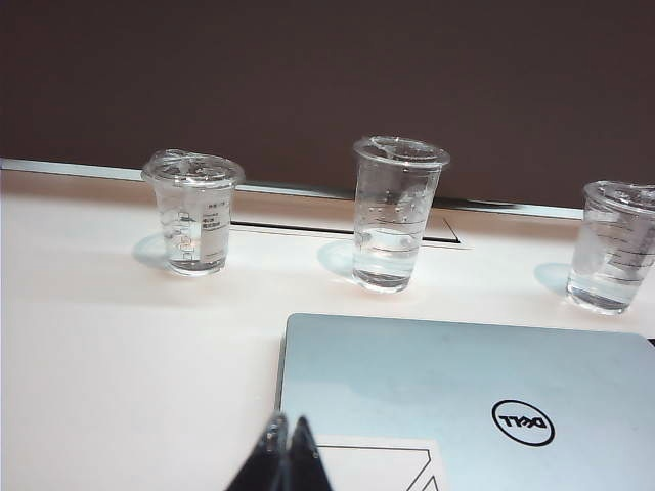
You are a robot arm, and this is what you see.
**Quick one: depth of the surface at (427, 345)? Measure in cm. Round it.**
38cm

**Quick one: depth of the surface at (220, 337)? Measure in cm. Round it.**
40cm

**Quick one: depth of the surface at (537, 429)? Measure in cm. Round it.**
31cm

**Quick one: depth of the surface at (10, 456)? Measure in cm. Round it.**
28cm

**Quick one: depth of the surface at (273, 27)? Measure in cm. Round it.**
63cm

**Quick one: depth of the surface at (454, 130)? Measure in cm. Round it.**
70cm

